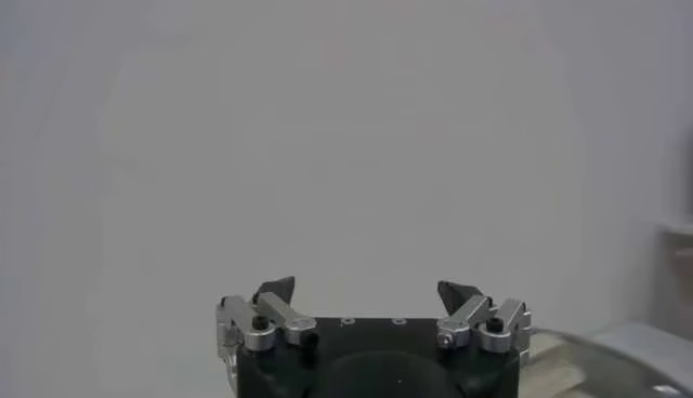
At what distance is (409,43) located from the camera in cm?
54.7

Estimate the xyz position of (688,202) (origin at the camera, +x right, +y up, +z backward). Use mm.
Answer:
(843, 5, -875)

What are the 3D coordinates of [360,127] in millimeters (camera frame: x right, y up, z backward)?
(20, 116, -533)

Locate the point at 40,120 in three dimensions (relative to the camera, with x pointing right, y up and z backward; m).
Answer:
(-0.348, 0.096, -0.402)

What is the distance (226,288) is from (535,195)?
57.3 centimetres

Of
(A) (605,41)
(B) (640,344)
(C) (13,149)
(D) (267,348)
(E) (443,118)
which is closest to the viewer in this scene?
(D) (267,348)

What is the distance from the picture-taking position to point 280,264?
1.680 feet

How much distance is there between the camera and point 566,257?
2.425 ft

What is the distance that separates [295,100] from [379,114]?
130 mm

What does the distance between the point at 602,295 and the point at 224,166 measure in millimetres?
852

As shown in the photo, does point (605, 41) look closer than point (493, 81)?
No

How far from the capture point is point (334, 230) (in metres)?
0.54

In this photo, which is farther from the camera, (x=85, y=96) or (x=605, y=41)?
(x=605, y=41)

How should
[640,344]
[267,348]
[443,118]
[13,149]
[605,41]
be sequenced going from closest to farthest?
[267,348] < [13,149] < [443,118] < [605,41] < [640,344]

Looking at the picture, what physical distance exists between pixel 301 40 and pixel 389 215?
0.940ft

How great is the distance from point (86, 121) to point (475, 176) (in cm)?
57.1

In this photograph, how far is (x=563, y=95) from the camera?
2.202 ft

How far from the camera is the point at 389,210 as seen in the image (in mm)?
566

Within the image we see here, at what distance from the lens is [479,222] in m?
0.64

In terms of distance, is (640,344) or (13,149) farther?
(640,344)

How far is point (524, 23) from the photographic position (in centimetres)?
61.4

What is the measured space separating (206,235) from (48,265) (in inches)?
6.95

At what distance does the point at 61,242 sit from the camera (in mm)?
419
